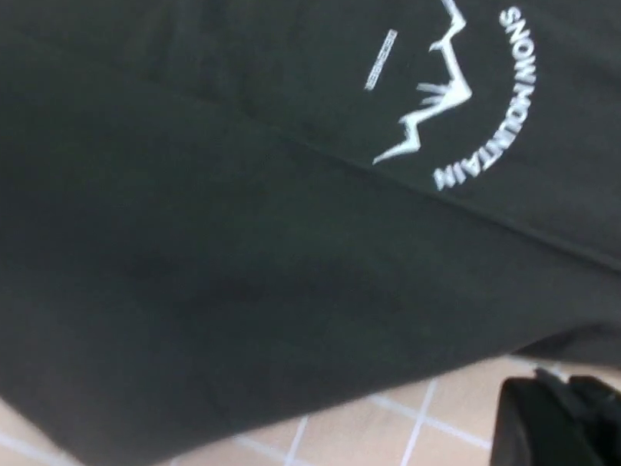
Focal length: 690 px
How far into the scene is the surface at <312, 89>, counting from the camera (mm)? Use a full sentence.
From the viewpoint of this photo, the surface at <312, 89> is 320 millimetres away.
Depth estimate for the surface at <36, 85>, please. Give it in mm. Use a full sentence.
From the viewpoint of this photo, the surface at <36, 85> is 336 millimetres away.
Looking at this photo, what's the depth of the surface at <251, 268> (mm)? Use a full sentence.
The distance between the camera and the surface at <251, 268> comes out to 318 millimetres.
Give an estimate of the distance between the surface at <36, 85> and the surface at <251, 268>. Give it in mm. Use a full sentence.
Measured in 3D, the distance from the surface at <36, 85> to the surface at <251, 268> is 138 millimetres.
